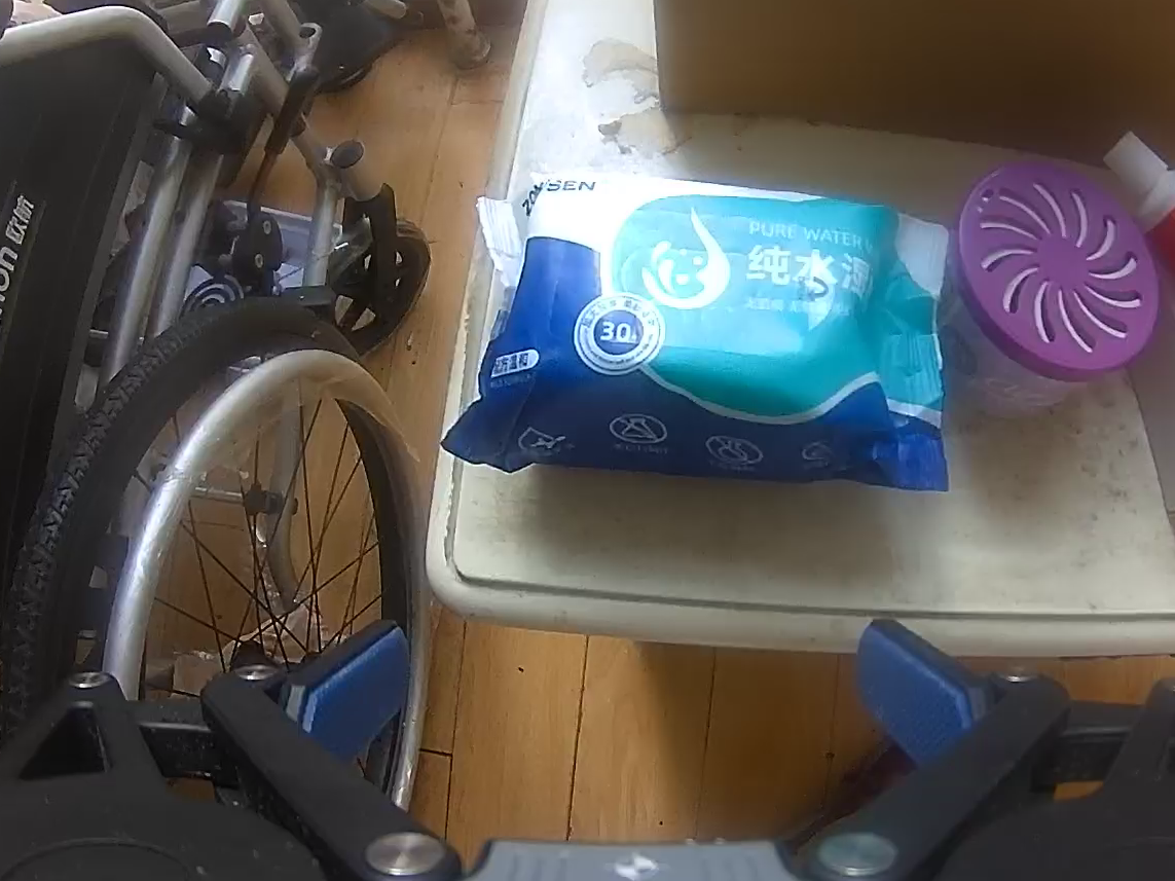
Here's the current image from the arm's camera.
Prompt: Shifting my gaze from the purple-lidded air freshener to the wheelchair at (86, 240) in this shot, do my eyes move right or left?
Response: Left

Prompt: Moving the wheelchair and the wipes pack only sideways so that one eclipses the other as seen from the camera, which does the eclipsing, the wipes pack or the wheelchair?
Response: The wipes pack

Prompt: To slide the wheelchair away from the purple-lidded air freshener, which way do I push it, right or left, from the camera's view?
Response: Left

